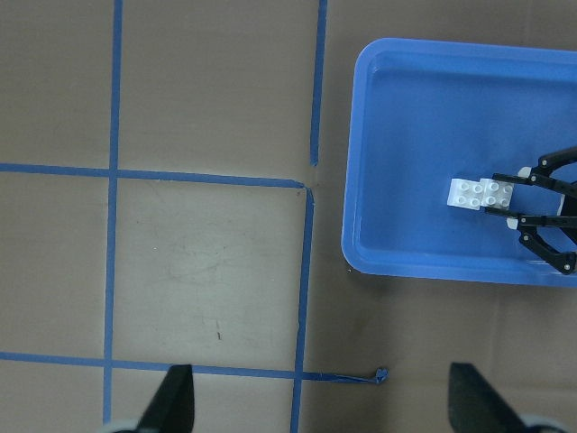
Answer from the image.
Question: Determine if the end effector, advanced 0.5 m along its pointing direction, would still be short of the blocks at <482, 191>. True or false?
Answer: false

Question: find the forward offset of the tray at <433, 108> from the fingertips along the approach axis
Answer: Estimated 0.358 m.

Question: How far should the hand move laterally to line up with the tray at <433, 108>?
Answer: That's 0.154 m to the right.

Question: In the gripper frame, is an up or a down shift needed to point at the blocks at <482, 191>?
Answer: You'd move up.

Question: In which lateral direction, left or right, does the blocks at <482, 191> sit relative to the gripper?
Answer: Easy: right.

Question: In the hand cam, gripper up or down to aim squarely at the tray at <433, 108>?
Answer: Needs to go up.

